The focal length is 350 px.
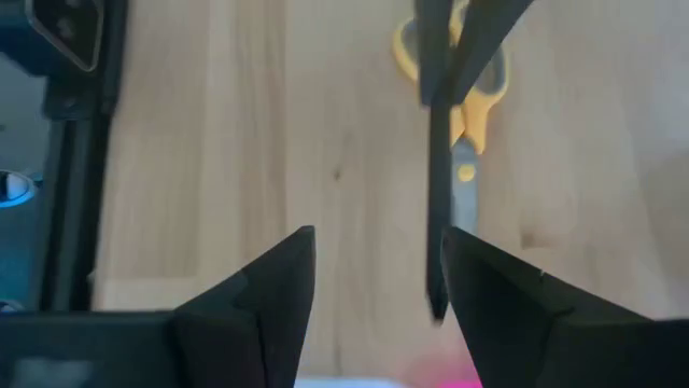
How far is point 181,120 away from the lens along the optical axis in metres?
0.199

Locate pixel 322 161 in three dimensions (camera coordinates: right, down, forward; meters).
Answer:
(-0.012, -0.019, 0.205)

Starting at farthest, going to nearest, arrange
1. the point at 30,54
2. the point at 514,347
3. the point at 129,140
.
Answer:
the point at 129,140
the point at 30,54
the point at 514,347

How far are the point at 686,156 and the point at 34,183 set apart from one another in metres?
0.409

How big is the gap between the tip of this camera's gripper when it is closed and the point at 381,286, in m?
0.090

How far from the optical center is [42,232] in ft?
0.553

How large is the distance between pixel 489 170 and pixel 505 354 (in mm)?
166

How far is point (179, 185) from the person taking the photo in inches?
7.45

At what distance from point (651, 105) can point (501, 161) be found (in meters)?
0.135

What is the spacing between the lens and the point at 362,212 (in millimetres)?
201

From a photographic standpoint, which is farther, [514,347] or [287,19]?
[287,19]

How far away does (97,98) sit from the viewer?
0.613ft

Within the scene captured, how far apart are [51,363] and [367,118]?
197mm

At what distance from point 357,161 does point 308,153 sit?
0.030m

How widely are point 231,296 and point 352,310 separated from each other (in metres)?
0.131

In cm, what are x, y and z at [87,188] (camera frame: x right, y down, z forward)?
(-13.1, -0.3, 17.8)

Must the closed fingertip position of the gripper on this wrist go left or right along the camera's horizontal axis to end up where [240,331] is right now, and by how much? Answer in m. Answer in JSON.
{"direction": "left", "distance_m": 0.027}

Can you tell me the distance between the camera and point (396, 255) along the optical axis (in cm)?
19.8

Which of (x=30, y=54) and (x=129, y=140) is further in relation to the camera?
(x=129, y=140)

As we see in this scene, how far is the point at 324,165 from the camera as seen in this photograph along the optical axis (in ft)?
0.671

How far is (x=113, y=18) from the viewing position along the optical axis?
20.1 cm

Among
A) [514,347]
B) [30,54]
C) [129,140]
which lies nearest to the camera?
[514,347]

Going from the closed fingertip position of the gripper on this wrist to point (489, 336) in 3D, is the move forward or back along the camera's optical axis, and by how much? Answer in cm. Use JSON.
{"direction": "back", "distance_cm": 3.1}

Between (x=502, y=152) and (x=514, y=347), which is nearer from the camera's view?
(x=514, y=347)

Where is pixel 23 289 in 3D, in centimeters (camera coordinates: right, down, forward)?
(-15.3, 4.5, 16.6)

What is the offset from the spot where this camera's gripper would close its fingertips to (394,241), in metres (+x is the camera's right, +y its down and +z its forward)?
(0.019, 0.009, 0.090)

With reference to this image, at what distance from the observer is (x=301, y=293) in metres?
0.097
